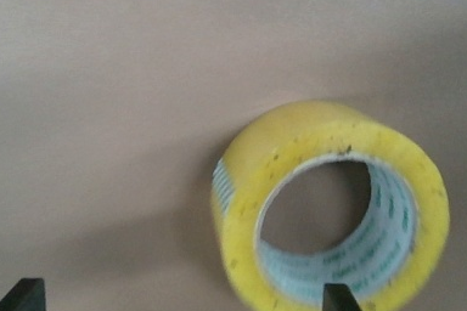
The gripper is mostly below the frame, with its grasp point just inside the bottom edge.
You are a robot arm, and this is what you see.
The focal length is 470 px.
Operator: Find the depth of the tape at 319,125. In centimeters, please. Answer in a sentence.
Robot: Looking through the camera, the tape at 319,125 is about 20.9 centimetres away.
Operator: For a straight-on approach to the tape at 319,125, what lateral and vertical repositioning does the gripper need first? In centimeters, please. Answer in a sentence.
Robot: Along its own axes, the gripper should go toward the tape at 319,125 by 5.7 centimetres right and 6.0 centimetres up.
